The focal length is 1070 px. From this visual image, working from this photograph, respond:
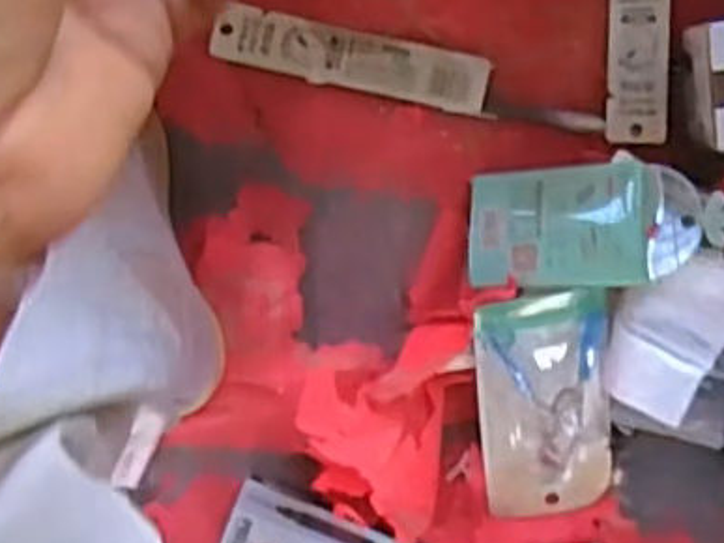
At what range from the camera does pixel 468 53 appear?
2.122ft

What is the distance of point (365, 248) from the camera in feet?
2.22

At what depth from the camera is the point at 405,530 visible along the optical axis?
68.2 cm

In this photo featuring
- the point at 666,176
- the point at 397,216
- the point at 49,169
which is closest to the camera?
the point at 49,169

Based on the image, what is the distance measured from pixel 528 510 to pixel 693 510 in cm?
10.7

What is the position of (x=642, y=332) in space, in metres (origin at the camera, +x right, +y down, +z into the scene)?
(0.165, 0.035, 0.621)

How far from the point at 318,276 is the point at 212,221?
0.07 m

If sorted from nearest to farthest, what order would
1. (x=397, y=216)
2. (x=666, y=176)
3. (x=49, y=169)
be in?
(x=49, y=169) → (x=666, y=176) → (x=397, y=216)

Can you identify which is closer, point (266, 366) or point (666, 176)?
point (666, 176)

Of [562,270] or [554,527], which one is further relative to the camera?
[554,527]

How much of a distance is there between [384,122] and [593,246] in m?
0.15

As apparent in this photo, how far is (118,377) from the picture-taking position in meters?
0.45

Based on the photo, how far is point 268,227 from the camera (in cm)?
67.7

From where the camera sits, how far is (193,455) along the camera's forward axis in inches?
28.12

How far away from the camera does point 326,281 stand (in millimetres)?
683

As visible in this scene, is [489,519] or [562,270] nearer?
[562,270]

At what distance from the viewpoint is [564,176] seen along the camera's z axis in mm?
627

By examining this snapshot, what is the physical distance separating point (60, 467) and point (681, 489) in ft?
1.53

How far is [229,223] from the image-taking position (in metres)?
0.68

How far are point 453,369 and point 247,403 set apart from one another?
5.50 inches

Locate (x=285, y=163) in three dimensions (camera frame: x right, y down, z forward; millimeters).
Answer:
(-48, -68, 670)

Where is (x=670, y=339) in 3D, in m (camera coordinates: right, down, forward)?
(0.180, 0.039, 0.618)

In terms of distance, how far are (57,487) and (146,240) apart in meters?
0.28
